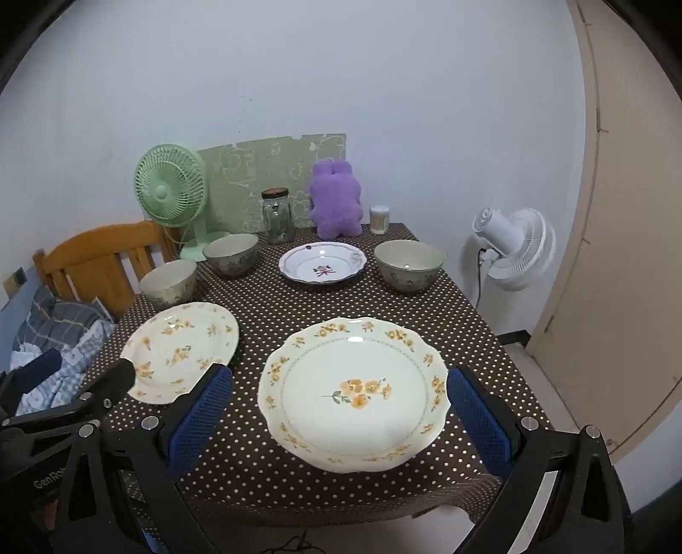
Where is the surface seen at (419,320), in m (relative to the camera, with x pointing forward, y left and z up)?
(0.402, -0.127, -0.046)

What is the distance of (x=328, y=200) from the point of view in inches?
25.54

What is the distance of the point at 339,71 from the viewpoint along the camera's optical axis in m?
0.531

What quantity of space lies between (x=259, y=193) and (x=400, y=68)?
563mm

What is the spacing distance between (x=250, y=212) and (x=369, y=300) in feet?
1.633

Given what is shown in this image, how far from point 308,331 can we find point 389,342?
0.108 m

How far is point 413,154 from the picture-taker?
2.251 ft

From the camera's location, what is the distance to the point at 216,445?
231 millimetres

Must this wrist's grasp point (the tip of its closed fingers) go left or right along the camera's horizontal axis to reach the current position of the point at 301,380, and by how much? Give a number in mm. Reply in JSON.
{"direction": "left", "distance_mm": 45}

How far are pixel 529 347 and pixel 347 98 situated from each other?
1456 mm

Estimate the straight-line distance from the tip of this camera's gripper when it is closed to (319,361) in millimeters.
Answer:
205

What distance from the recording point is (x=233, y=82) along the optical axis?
510mm

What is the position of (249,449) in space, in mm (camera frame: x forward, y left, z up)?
(232, 95, -168)

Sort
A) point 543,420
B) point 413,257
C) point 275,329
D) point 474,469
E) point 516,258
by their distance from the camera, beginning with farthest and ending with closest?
point 516,258 → point 413,257 → point 275,329 → point 543,420 → point 474,469

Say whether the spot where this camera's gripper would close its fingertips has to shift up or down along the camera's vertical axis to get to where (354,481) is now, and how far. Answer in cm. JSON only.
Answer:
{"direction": "down", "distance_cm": 14.6}

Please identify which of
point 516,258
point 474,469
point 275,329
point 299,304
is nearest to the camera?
point 474,469

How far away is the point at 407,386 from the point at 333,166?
0.604 meters

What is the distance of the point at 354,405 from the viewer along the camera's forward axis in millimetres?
274

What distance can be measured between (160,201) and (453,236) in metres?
0.893

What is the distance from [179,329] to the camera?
375mm

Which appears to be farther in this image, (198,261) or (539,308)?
(539,308)

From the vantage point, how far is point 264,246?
0.669 m

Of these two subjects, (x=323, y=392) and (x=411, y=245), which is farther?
(x=411, y=245)

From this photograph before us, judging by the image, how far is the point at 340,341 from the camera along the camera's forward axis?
34.7 centimetres

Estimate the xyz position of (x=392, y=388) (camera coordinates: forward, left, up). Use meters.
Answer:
(0.291, -0.063, -0.114)

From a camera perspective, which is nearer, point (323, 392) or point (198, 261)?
point (323, 392)

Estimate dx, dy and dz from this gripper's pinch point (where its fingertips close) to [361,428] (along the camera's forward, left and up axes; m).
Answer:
(0.119, -0.023, -0.107)
